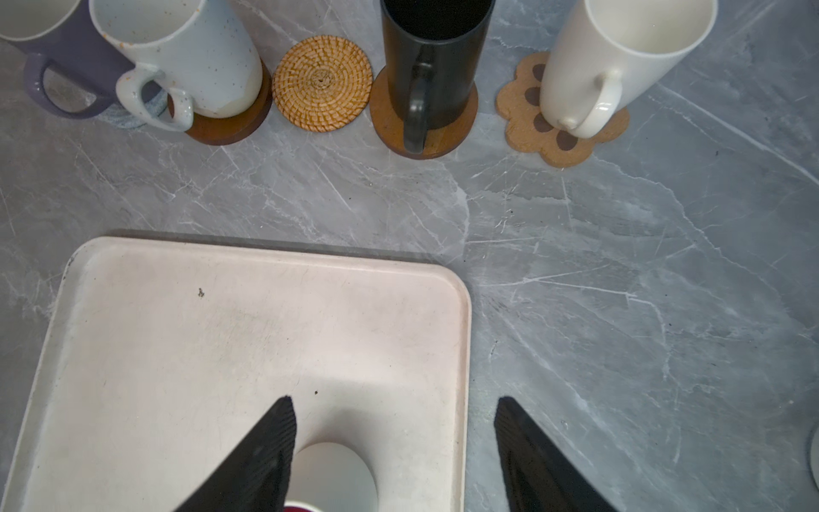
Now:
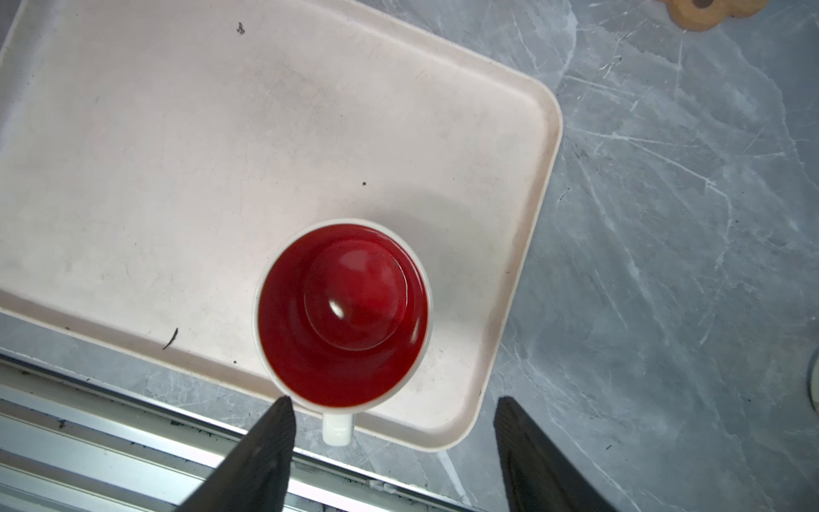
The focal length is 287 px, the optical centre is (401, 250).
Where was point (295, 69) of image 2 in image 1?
[246, 311]
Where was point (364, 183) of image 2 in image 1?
[315, 392]
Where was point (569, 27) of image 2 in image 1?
[460, 201]
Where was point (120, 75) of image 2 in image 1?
[119, 358]
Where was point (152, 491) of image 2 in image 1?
out of view
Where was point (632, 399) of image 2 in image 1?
out of view
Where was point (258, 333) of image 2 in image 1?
out of view
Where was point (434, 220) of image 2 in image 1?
[381, 408]
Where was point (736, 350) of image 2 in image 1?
[717, 460]
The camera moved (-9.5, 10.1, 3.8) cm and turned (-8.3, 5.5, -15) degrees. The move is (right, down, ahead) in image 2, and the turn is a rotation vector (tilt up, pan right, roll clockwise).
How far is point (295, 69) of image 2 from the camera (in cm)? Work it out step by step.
Match in image 1: (246, 311)
Lens distortion: small, but non-square pixels can throw off triangulation
Depth ≈ 21.7 cm
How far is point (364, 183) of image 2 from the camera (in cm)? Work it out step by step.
Match in image 1: (315, 392)
Lens distortion: small, but non-square pixels can throw off triangulation
Depth ≈ 21.8 cm
